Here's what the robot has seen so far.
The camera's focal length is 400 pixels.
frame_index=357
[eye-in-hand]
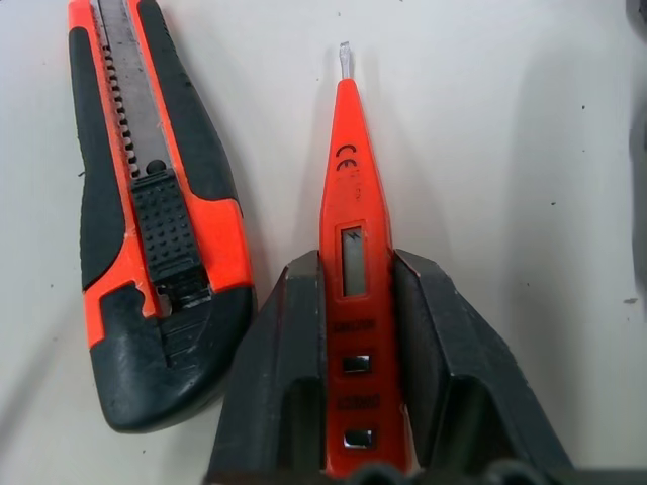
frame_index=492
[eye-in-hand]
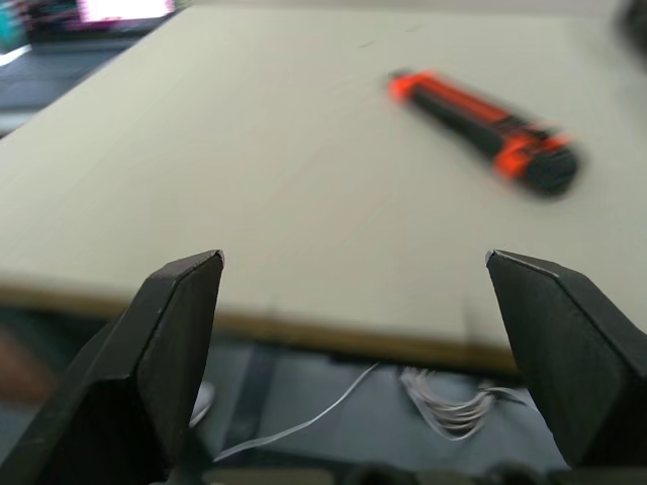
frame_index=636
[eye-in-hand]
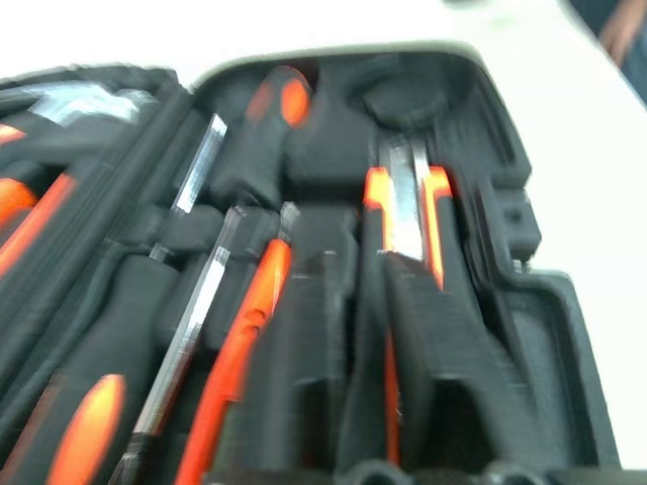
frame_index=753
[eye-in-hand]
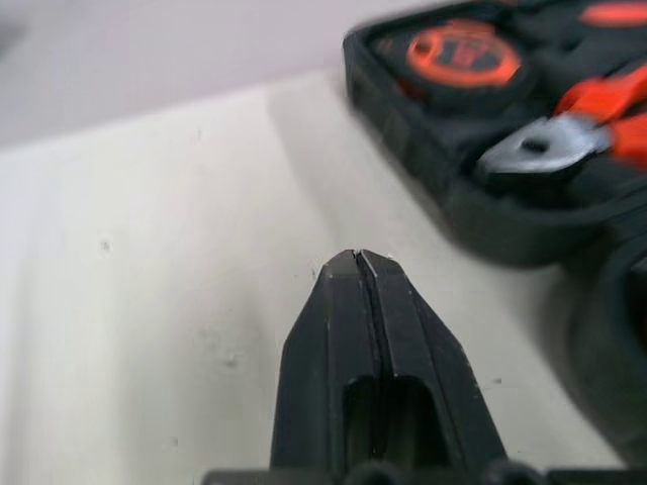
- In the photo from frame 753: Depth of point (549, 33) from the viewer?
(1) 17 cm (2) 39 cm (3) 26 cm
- (1) 17 cm
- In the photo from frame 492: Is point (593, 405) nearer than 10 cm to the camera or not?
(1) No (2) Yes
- (2) Yes
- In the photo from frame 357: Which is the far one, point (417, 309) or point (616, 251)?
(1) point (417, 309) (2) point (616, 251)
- (2) point (616, 251)
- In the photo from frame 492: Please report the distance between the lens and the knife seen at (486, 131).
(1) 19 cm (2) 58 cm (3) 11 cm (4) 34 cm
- (1) 19 cm
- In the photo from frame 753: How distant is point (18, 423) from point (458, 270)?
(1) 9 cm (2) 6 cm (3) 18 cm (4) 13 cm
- (4) 13 cm
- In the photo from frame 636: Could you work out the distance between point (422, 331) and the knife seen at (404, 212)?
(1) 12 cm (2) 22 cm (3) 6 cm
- (3) 6 cm
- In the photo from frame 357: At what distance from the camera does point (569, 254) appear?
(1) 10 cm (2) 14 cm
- (1) 10 cm
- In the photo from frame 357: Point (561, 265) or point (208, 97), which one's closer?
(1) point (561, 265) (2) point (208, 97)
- (1) point (561, 265)
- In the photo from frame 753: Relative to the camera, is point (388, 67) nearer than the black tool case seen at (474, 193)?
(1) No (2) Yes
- (1) No
